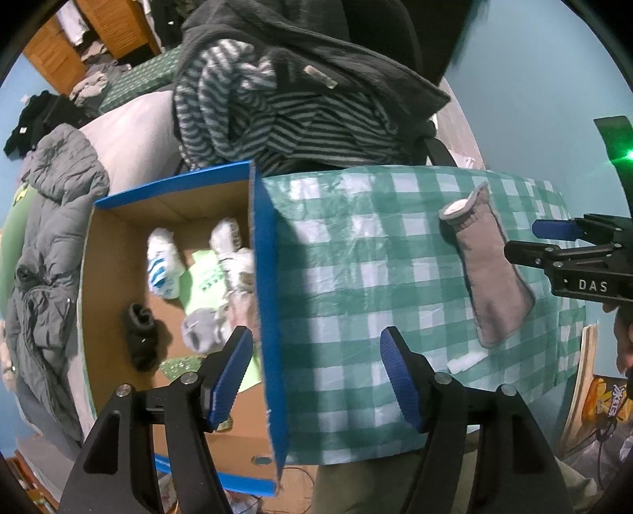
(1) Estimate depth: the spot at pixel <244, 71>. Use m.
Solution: Approximately 0.265 metres.
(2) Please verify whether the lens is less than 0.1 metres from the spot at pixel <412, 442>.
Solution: nope
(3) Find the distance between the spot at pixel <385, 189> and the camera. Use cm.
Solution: 30.2 centimetres or so.
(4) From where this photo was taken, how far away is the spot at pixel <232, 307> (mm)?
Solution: It's 238 millimetres away.
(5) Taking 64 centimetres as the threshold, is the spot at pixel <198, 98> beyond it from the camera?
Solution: nope
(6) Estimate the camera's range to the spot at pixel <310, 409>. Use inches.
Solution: 10.2 inches from the camera.
